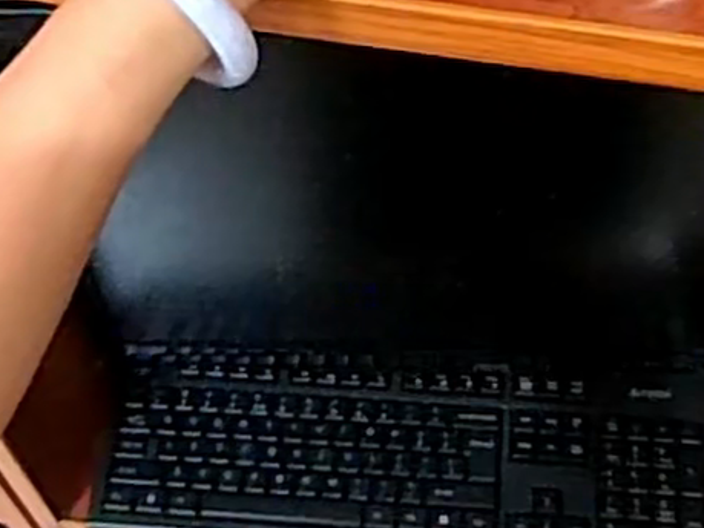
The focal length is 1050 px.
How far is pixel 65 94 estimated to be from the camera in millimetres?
295

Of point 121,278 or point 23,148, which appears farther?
point 121,278

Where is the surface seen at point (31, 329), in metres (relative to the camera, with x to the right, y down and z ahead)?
(-0.093, 0.019, 0.314)

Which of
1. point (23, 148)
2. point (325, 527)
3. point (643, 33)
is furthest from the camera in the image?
point (325, 527)

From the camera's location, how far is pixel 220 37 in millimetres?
310

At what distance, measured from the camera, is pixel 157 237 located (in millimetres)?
804

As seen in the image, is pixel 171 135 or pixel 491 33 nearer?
pixel 491 33

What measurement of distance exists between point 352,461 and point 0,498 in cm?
24.3

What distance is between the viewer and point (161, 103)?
1.022 feet

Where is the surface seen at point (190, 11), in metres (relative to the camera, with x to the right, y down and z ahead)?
(-0.046, -0.073, 0.304)

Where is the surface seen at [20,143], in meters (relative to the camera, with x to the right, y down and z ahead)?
(-0.090, -0.033, 0.291)

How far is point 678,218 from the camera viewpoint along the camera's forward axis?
0.745 meters

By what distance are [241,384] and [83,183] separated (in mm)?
489

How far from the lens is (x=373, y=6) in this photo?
338 mm

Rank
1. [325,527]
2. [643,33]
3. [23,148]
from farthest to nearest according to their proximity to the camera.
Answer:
1. [325,527]
2. [643,33]
3. [23,148]

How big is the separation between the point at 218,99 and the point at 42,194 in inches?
20.66

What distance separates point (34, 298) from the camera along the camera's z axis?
0.308 m

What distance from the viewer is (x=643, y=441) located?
730mm

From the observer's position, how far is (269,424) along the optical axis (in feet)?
2.514

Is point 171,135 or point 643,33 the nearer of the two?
point 643,33

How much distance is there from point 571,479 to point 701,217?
0.210 meters

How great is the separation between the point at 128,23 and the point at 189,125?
0.515 metres

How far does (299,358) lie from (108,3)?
50.4 cm
